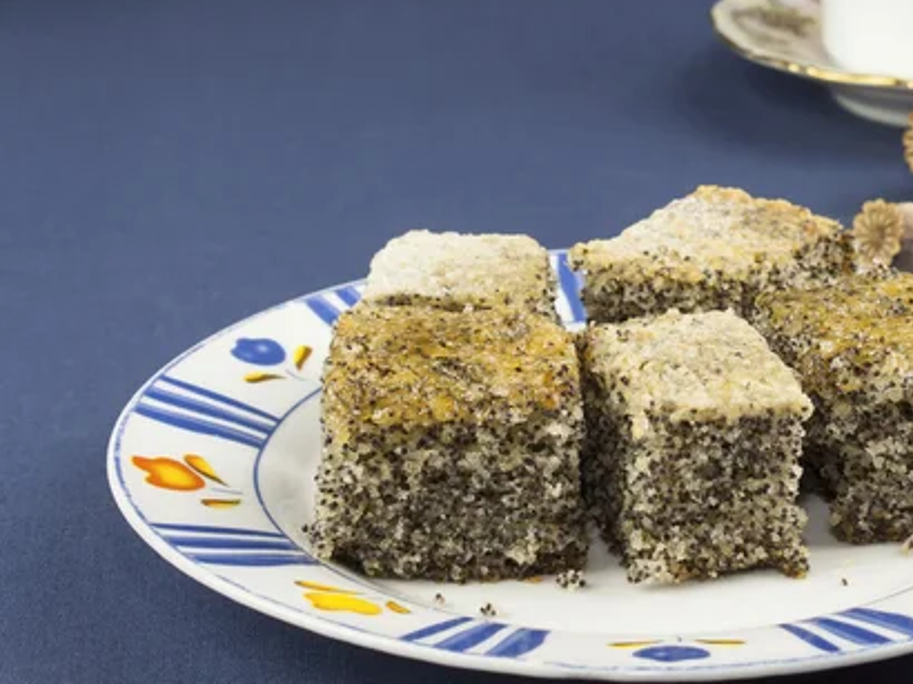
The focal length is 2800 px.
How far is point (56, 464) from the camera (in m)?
0.623
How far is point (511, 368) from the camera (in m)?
0.559
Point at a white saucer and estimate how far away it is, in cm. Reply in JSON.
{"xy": [889, 99], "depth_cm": 78.8}
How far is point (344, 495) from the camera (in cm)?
55.2
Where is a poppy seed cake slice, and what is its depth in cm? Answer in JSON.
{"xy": [450, 444], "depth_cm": 55.0}
